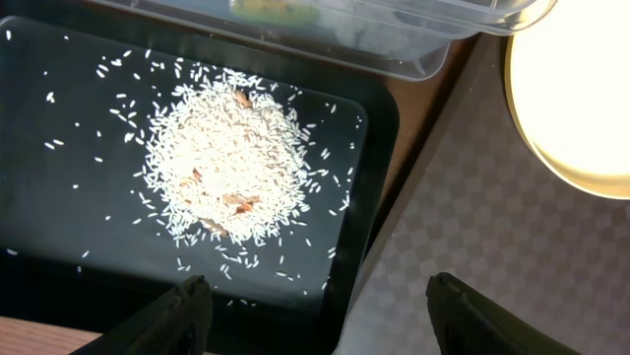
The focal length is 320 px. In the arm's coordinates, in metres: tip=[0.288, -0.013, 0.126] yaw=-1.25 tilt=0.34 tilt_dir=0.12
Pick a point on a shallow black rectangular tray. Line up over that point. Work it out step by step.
Shallow black rectangular tray: pixel (86, 300)
Where the gripper would land: (303, 201)
Error right in the image ≈ -0.150 m
Error up in the image ≈ -0.068 m
Image right, in the arm's axes = (cos(yaw), sin(yaw)) = (cos(-1.25), sin(-1.25)) = (0.315, -0.949)
Image up, in the arm's axes = (-sin(yaw), cos(yaw)) = (0.949, 0.315)
Move = error right × image right + error up × image up = -0.150 × (0.315, -0.949) + (-0.068) × (0.949, 0.315) = (-0.112, 0.121) m
Goal = tip + move = (0.288, -0.013) + (-0.112, 0.121) = (0.176, 0.108) m
Distance to move = √((-0.112)² + 0.121²) = 0.165 m
Lined up already (within 0.02 m)? 0.165 ≥ 0.02, so no
